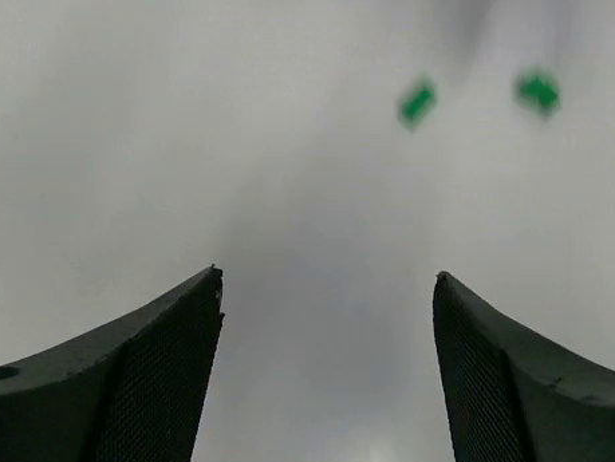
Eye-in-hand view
How much distance separates the camera from point (504, 174)? Roughly is fine.
36 centimeters

What's the range from the camera to point (331, 154)? Roughly is fine.
34 centimeters

depth from camera for point (499, 58)
Roughly is fine.
38 centimeters

how far between point (499, 58) and point (331, 154)
Roughly is fine.
15 centimeters

I'd like the distance from the camera to point (437, 446). Roughly is fine.
32 centimeters

Not the pixel distance, the real one: how far is point (70, 107) from point (437, 446)? Roughly is fine.
30 centimeters

